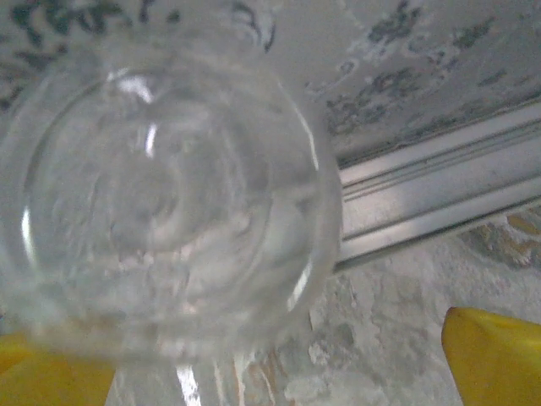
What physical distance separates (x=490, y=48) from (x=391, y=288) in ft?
0.307

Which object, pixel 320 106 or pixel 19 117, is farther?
pixel 320 106

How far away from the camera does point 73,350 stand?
2.90 inches

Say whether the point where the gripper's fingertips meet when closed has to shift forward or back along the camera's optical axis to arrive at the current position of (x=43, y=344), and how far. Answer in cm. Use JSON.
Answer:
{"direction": "back", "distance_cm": 2.3}

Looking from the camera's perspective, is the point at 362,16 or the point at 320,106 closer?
the point at 362,16

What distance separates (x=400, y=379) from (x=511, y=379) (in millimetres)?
77

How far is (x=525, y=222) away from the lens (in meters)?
0.136

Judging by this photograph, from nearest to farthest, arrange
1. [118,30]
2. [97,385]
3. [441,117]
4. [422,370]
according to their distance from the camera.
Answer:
[118,30], [97,385], [422,370], [441,117]

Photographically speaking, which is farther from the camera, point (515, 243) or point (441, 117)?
point (441, 117)

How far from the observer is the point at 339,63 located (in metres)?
0.082

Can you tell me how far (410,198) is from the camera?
171mm

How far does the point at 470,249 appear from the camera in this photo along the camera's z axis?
0.451ft

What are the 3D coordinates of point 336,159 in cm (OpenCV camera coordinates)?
(3.3, -2.3, 17.7)

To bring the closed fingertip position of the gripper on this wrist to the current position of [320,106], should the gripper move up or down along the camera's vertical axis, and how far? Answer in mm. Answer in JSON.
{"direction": "up", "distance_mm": 65}

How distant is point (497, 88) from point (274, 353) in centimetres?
15.1

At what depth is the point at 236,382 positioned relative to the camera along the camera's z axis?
142 millimetres

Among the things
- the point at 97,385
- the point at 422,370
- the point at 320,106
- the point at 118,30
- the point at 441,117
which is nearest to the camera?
the point at 118,30

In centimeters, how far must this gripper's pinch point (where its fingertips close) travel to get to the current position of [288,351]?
5.6

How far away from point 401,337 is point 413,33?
0.114 m

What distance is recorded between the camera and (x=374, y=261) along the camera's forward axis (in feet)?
0.465

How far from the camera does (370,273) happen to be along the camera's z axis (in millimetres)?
141

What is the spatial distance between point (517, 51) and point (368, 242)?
3.59 inches

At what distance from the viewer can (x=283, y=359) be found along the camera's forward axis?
14.1 centimetres

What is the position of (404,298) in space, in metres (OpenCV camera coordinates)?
(0.054, 0.040, 0.138)

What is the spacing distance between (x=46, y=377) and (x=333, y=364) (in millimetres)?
106

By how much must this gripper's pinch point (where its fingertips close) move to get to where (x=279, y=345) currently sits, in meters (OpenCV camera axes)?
(0.001, 0.026, 0.049)

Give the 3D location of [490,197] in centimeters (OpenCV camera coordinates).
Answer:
(10.0, -0.3, 15.2)
